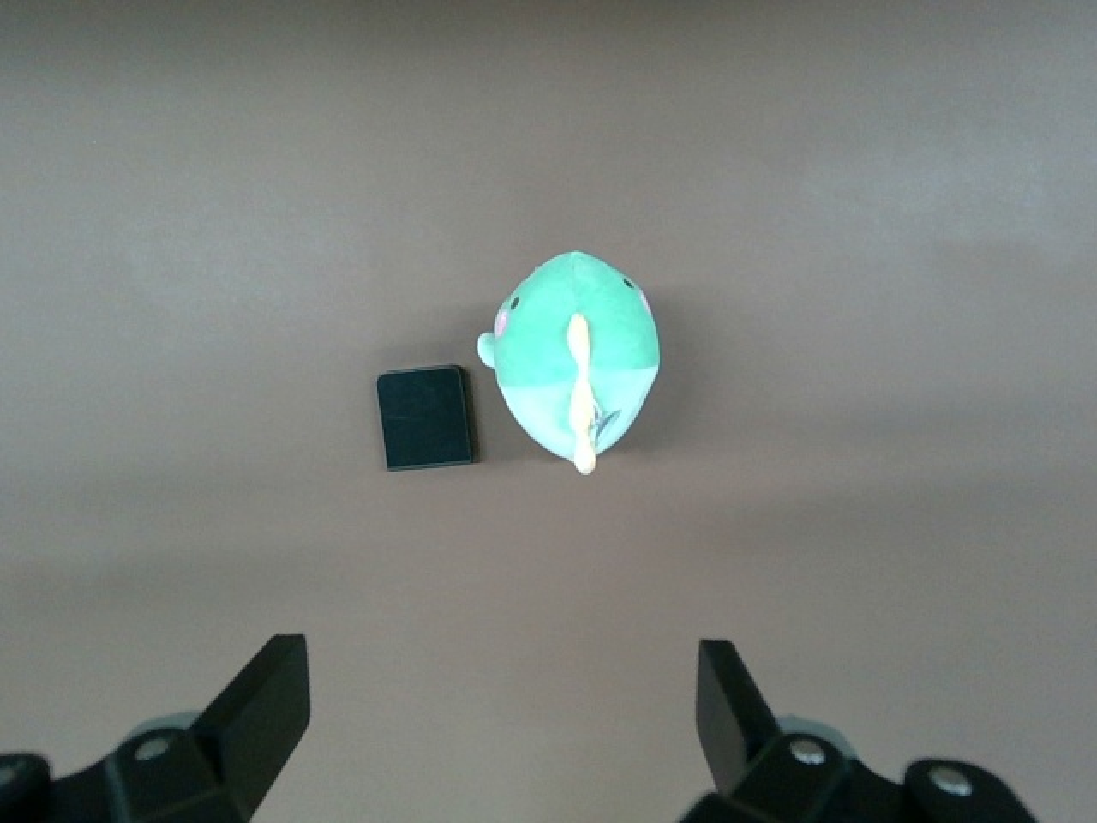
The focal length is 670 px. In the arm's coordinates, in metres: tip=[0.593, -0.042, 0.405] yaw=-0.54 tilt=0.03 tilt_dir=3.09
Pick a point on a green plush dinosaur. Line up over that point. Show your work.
Green plush dinosaur: at (569, 350)
Going straight down, the gripper lands at: (546, 423)
Gap right in the image ≈ 0.019 m
Gap up in the image ≈ 0.068 m
Image right, in the arm's axes = (cos(yaw), sin(yaw)) = (cos(-0.54), sin(-0.54)) = (0.858, -0.514)
Image up, in the arm's axes = (-sin(yaw), cos(yaw)) = (0.514, 0.858)
Move = gap right * image right + gap up * image up = 0.019 * (0.858, -0.514) + 0.068 * (0.514, 0.858) = (0.051, 0.049) m
Target = tip + move = (0.593, -0.042) + (0.051, 0.049) = (0.644, 0.007) m
Length of the move = sqrt(0.051^2 + 0.049^2) = 0.071 m
Lined up before the move (within 0.02 m)? 0.071 >= 0.02, so no
